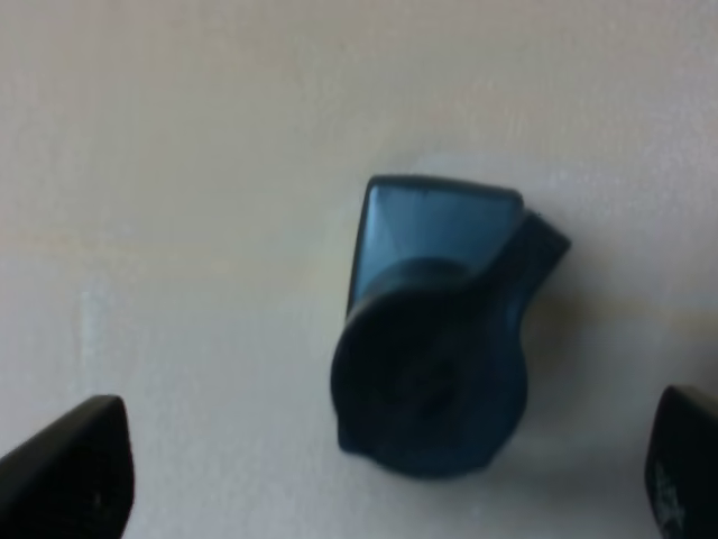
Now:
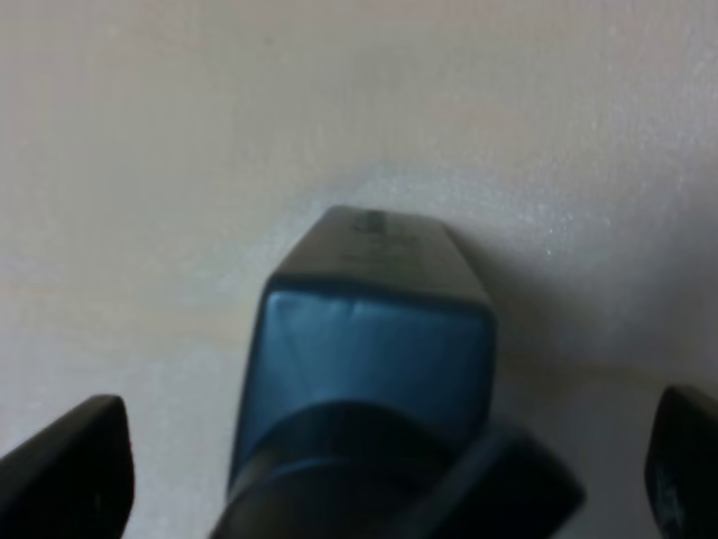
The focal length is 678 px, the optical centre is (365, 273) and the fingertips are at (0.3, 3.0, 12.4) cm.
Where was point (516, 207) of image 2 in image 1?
[541, 174]
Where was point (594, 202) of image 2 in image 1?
[605, 167]
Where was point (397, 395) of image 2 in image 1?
[458, 252]
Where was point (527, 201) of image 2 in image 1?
[550, 169]
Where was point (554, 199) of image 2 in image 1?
[572, 166]
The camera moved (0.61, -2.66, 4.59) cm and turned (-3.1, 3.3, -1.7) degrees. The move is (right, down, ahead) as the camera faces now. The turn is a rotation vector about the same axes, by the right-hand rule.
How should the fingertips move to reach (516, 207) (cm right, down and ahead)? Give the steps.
Same point in image 1: (541, 174)
Lens distortion: small
Without the rotation = (541, 174) rotated by (3.1, -3.3, 1.7) degrees = (505, 142)
Parallax in y = 142 - 207 = -65 px
Pixels from centre = 142 - 273 = -131 px
Depth = (focal length * move down - pixels from centre * move ahead) / parallax = (678 * (-2.66) - (-131) * 4.59) / (-65) = (-1803.48 - (-601.29)) / (-65) = -1202.19 / (-65) = 18.5 cm
Right of the camera = (x - centre x) * depth / focal length = (516 - 365) * 18.5 / 678 = 4.1 cm
Down from the camera = (y - centre y) * depth / focal length = (207 - 273) * 18.5 / 678 = -1.8 cm
From the fingertips = (right, down, depth) - fingertips = (4.1, -1.8, 18.5) - (0.3, 3.0, 12.4) = (3.8, -4.8, 6.1) cm
Is that point where the fingertips would close? no
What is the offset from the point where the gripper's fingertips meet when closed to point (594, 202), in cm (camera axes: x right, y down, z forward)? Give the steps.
Same point in image 1: (605, 167)
Lens distortion: small
Without the rotation = (605, 167) rotated by (3.1, -3.3, 1.7) degrees = (567, 138)
Parallax in y = 138 - 202 = -64 px
Pixels from centre = 138 - 273 = -135 px
Depth = (focal length * move down - pixels from centre * move ahead) / parallax = (678 * (-2.66) - (-135) * 4.59) / (-64) = (-1803.48 - (-619.65)) / (-64) = -1183.83 / (-64) = 18.5 cm
Right of the camera = (x - centre x) * depth / focal length = (594 - 365) * 18.5 / 678 = 6.2 cm
Down from the camera = (y - centre y) * depth / focal length = (202 - 273) * 18.5 / 678 = -1.9 cm
From the fingertips = (right, down, depth) - fingertips = (6.2, -1.9, 18.5) - (0.3, 3.0, 12.4) = (5.9, -4.9, 6.1) cm
Is that point where the fingertips would close? no
